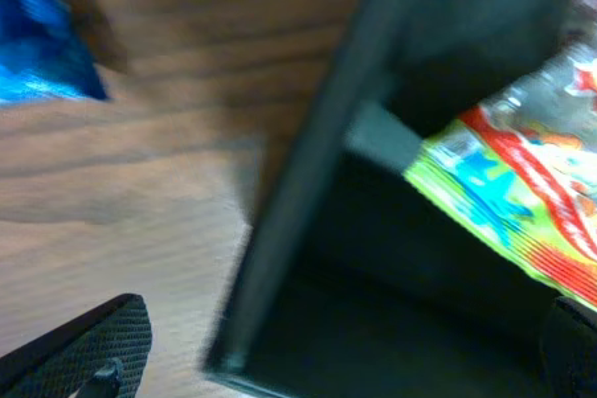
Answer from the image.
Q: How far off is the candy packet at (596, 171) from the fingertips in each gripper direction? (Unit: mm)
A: Right: 89 mm; up: 6 mm; forward: 62 mm
